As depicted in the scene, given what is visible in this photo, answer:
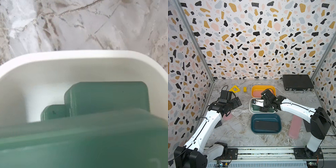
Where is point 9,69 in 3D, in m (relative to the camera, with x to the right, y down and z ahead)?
(-0.047, -0.007, 0.148)

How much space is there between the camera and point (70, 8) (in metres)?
0.247

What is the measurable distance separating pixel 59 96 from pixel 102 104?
0.178 ft

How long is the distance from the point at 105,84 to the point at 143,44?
11.5 cm

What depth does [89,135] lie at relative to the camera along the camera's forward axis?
0.063 metres

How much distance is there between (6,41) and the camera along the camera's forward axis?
21.6 centimetres

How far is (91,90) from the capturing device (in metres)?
0.177

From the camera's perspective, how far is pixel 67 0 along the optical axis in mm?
248

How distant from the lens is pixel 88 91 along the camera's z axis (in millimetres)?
176

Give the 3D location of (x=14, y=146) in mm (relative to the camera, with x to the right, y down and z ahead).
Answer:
(-19, 16, 62)

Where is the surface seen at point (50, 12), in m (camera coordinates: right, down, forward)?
(-0.033, -0.063, 0.238)

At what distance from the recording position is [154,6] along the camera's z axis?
0.957 ft

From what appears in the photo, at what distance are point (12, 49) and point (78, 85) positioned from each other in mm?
79

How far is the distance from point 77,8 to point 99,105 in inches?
4.52

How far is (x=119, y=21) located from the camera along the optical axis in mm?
268

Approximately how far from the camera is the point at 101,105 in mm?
177
